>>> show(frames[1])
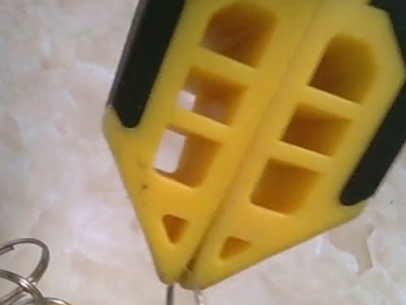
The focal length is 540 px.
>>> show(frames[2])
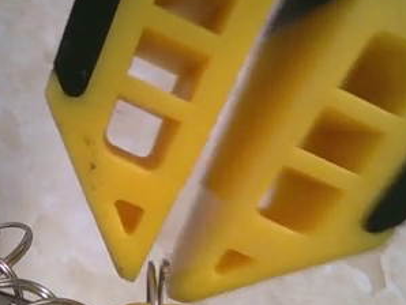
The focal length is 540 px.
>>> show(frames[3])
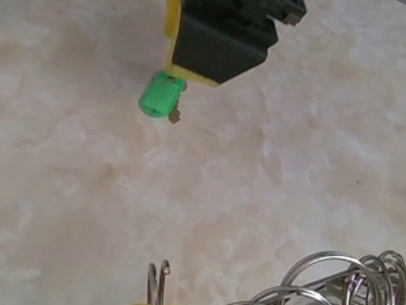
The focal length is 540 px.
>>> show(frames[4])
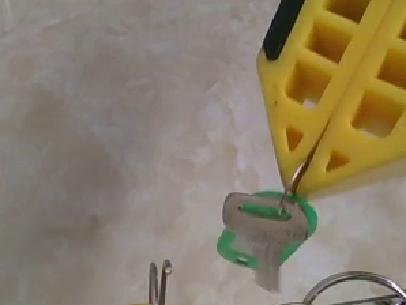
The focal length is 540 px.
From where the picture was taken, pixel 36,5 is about 0.519 meters away.
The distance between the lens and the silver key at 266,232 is 0.154 meters.
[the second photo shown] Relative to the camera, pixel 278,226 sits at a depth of 0.089 meters.
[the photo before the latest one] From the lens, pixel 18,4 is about 0.418 meters away.
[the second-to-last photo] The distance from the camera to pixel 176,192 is 0.342 meters.
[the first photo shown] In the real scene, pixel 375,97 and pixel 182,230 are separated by 0.042 meters, point to point.
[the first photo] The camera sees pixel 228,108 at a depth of 0.095 meters.
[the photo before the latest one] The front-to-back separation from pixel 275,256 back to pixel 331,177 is 0.057 meters.
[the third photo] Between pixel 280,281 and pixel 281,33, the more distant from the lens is pixel 281,33.
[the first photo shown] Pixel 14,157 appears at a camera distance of 0.278 meters.
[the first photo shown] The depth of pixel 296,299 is 0.268 meters.
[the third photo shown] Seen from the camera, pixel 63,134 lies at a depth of 0.347 meters.
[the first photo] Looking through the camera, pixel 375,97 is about 0.094 meters away.
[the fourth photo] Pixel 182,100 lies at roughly 0.442 meters from the camera.
